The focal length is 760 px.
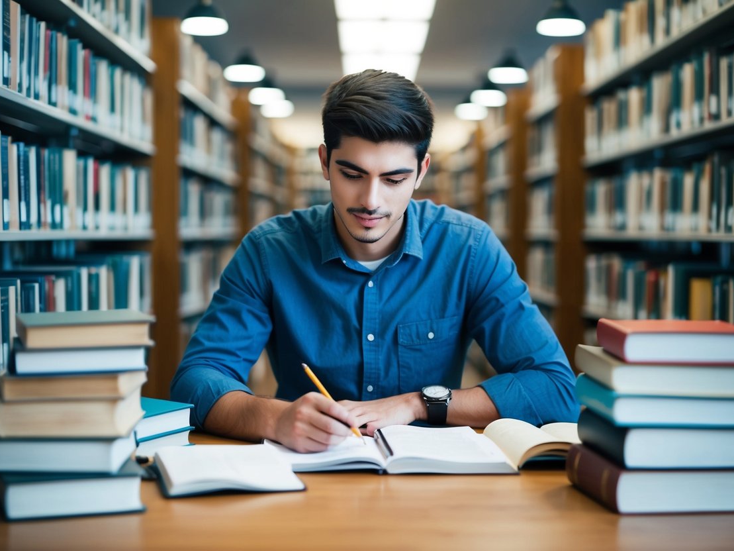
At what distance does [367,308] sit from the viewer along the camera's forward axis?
1693mm

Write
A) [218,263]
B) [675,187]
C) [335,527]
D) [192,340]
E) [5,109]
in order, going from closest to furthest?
[335,527] → [192,340] → [5,109] → [675,187] → [218,263]

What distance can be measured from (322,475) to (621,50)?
3.23 meters

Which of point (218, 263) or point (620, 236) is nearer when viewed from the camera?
point (620, 236)

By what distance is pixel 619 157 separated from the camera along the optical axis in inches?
151

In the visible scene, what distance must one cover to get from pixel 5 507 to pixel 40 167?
1.64m

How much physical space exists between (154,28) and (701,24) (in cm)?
245

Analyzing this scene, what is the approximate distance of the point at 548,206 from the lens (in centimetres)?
501

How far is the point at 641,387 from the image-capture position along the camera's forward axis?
38.8 inches

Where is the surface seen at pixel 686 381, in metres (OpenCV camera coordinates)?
(0.42, 0.14, 0.99)

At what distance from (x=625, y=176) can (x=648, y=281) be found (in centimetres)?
75

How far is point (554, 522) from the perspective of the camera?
95 centimetres

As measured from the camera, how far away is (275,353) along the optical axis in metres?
1.83

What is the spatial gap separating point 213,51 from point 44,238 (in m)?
6.26

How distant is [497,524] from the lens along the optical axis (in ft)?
3.09

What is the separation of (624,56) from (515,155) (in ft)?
7.53

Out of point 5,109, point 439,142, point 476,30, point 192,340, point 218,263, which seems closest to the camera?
point 192,340

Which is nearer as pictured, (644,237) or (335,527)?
(335,527)

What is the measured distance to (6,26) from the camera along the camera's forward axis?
6.59 ft

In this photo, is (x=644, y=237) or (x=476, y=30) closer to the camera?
(x=644, y=237)

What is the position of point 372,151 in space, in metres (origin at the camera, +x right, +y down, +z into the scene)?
(0.01, -0.25, 1.57)

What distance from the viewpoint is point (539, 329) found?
1645 millimetres

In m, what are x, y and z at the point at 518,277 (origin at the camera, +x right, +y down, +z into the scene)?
(0.36, 0.01, 1.79)
